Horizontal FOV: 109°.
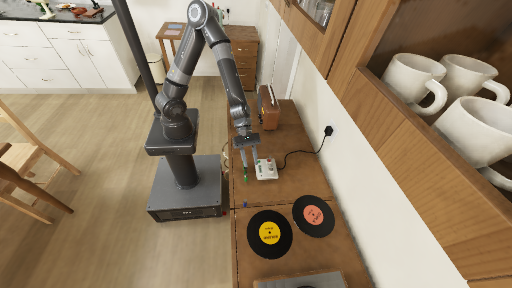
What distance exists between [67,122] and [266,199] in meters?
2.640

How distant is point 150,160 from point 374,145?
2.057 m

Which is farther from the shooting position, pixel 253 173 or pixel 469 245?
pixel 253 173

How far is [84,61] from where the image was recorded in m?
2.162

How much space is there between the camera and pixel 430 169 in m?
0.175

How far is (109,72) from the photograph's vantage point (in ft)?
7.505

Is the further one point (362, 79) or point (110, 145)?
point (110, 145)

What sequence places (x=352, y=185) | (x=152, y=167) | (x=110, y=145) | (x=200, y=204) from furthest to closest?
(x=110, y=145), (x=152, y=167), (x=200, y=204), (x=352, y=185)

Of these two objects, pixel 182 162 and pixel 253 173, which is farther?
pixel 182 162

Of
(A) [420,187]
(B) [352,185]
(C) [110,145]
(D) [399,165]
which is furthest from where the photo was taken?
(C) [110,145]

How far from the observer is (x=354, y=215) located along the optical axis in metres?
0.718

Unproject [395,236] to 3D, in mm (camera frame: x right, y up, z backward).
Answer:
(405, -269, -540)

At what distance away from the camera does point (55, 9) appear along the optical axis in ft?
6.593

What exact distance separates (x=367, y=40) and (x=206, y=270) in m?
1.564

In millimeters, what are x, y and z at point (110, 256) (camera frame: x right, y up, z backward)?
(-1035, -800, -1323)

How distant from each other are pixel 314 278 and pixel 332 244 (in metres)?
0.168

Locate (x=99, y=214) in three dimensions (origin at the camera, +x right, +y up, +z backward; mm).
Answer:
(-1266, -570, -1505)

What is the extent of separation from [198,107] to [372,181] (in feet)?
7.559

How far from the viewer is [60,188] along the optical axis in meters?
1.621

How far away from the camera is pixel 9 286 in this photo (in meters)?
1.177

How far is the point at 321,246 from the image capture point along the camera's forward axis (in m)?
0.682

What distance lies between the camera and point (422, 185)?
18.3 centimetres

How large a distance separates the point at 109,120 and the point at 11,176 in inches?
50.25
